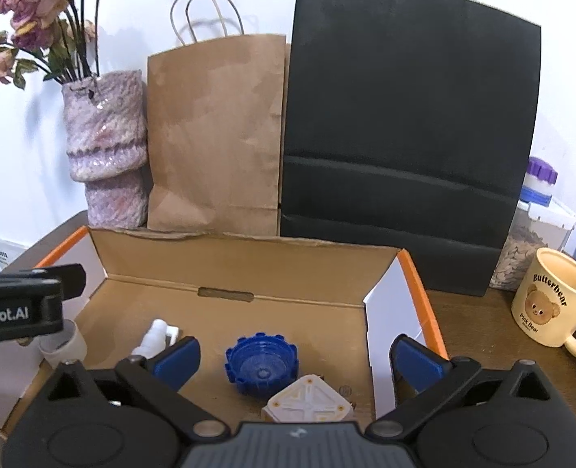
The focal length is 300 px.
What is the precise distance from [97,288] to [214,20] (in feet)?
1.243

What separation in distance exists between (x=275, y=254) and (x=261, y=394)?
0.123 m

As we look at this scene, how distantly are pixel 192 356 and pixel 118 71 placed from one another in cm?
38.1

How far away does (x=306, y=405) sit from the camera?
0.516 ft

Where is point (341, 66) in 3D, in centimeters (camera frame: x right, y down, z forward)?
(4.7, -15.8, 24.9)

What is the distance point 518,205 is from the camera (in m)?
0.256

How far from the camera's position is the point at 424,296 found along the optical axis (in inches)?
7.58

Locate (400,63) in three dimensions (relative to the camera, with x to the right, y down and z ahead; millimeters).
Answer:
(100, -161, 234)

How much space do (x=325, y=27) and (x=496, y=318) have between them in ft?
1.142

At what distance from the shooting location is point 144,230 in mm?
279

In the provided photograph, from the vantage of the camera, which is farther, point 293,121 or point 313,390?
point 293,121

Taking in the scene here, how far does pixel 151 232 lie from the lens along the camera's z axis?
277mm

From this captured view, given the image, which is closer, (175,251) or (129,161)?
(175,251)

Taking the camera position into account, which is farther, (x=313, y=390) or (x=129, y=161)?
(x=129, y=161)

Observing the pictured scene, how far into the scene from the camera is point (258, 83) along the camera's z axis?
31.9 centimetres

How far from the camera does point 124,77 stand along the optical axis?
1.054 feet

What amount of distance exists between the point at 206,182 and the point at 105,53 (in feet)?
1.082

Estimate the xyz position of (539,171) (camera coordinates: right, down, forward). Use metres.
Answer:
(0.271, -0.079, 0.240)

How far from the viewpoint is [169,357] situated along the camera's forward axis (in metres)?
0.097

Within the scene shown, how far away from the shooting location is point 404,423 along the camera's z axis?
5.2cm

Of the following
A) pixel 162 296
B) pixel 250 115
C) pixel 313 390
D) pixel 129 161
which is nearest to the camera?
pixel 313 390

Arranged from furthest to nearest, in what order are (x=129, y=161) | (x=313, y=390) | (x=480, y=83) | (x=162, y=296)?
(x=129, y=161) > (x=162, y=296) > (x=480, y=83) > (x=313, y=390)

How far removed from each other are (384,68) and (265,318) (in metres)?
0.257
